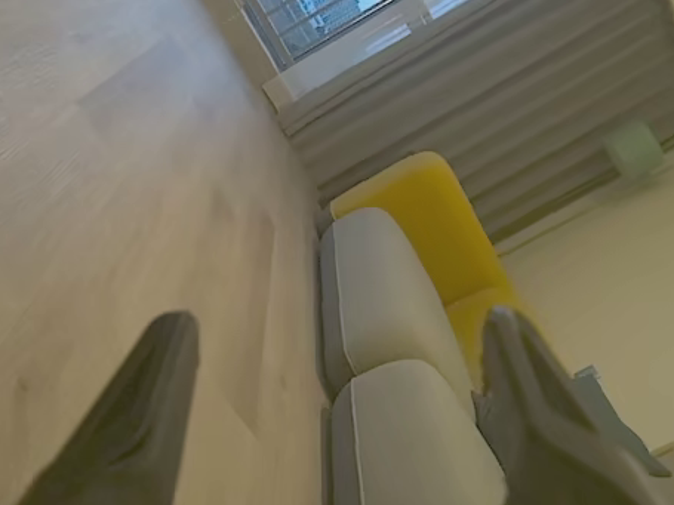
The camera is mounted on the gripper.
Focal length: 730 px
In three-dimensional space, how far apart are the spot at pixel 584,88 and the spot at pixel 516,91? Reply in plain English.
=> approx 1.3 feet
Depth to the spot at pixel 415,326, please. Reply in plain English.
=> Estimated at 6.9 feet.
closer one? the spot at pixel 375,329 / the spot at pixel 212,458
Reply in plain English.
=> The nearer one is the spot at pixel 212,458.
